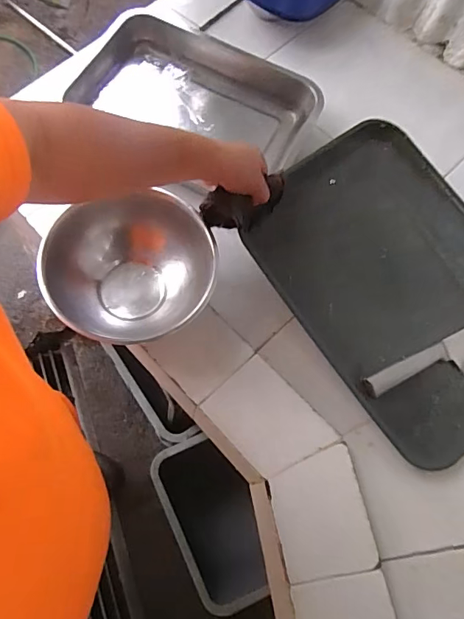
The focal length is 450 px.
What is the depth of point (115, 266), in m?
0.56
